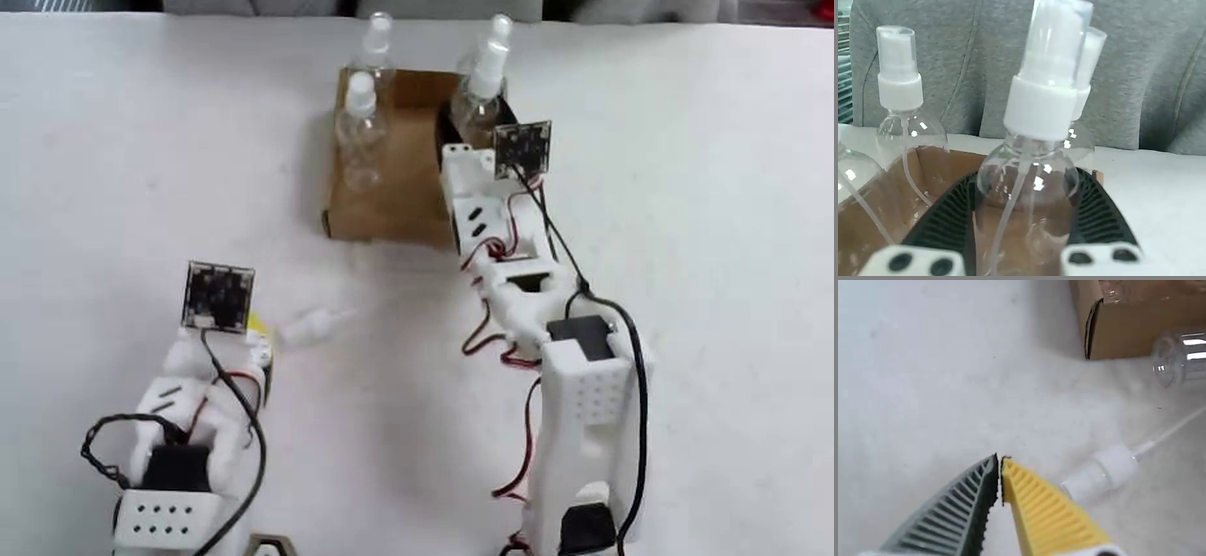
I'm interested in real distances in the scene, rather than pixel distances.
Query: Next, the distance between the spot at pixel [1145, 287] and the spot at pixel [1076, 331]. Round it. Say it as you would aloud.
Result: Eight centimetres
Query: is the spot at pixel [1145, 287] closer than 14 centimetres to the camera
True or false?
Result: False
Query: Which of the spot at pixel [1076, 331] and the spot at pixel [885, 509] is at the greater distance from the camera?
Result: The spot at pixel [1076, 331]
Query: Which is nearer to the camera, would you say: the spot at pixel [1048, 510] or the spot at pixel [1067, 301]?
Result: The spot at pixel [1048, 510]
